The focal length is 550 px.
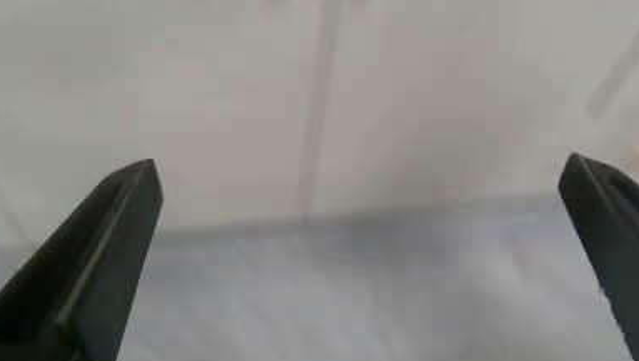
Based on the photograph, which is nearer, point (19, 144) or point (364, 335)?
point (19, 144)

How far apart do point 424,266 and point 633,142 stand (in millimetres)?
389

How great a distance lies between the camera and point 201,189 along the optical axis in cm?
72.5

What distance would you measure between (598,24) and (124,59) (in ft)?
1.742

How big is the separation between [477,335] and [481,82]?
1.413ft

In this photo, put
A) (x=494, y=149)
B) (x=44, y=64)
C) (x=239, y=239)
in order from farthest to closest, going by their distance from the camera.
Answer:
(x=239, y=239) > (x=494, y=149) > (x=44, y=64)

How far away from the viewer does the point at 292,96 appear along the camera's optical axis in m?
0.628

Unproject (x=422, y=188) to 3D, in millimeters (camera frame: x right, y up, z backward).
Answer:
(157, -12, -838)

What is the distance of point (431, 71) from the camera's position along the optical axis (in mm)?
643

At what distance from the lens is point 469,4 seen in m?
0.575

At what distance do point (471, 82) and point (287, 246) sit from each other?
42.0 centimetres

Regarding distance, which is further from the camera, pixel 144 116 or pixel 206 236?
pixel 206 236

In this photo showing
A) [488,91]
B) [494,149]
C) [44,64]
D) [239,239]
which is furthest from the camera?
[239,239]

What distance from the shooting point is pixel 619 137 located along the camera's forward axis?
0.836 metres

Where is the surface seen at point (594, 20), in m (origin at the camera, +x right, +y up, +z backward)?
(0.319, 0.185, -0.633)

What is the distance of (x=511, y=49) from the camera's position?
641 millimetres

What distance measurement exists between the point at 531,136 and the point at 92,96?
587mm

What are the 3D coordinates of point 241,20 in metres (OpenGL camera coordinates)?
(-0.077, 0.154, -0.533)

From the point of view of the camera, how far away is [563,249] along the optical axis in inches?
39.42

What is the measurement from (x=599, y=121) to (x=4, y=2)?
754 millimetres

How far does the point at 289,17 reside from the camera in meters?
0.541

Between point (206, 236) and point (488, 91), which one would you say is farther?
point (206, 236)

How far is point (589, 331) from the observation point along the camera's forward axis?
0.912m
